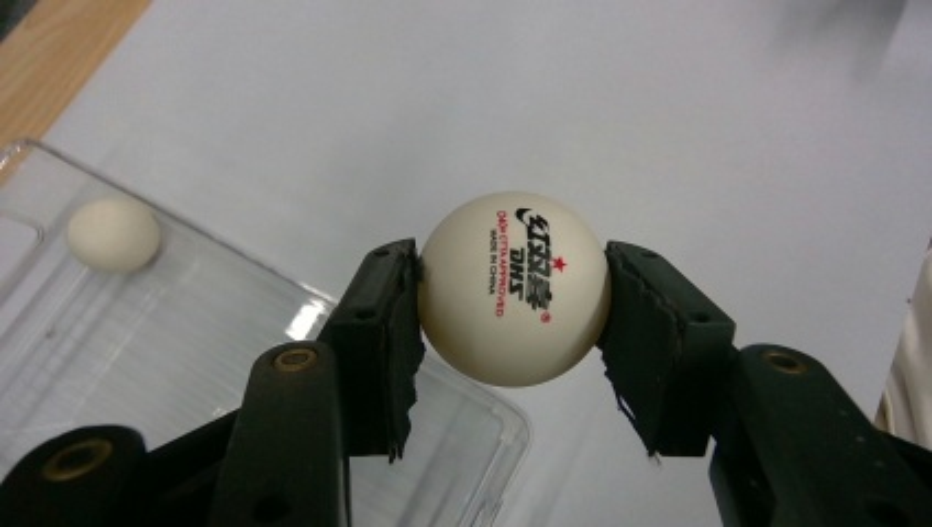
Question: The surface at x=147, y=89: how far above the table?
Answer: The surface at x=147, y=89 is 0.0 cm above the table.

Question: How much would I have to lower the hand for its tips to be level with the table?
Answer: The tool tip's height over the table is 15.0 cm.

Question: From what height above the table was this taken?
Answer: The lens's height over the table is 26.2 cm.

